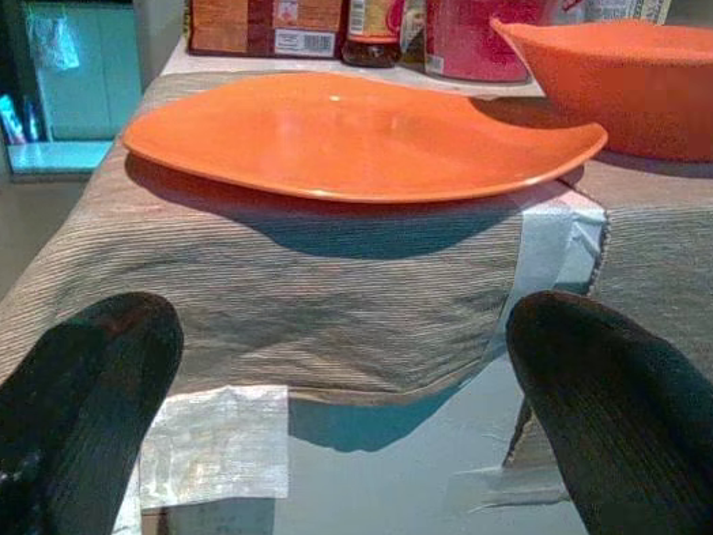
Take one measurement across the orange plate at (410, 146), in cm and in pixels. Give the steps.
True size ~ 20.8 cm
Edges: (148, 114), (573, 167)
Size in pixels = sqrt((573 - 148)**2 + (167 - 114)**2) = 428 px
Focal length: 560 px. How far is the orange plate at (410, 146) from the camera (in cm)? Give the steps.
Distance from the camera = focal length * true size / size in pixels = 560 * 20.8 / 428 = 27.2 cm
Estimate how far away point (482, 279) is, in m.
0.235
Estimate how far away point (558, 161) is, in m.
0.236
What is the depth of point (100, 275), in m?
0.199
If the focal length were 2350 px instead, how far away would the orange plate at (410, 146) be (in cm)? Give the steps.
Distance from the camera = focal length * true size / size in pixels = 2350 * 20.8 / 428 = 114.2 cm
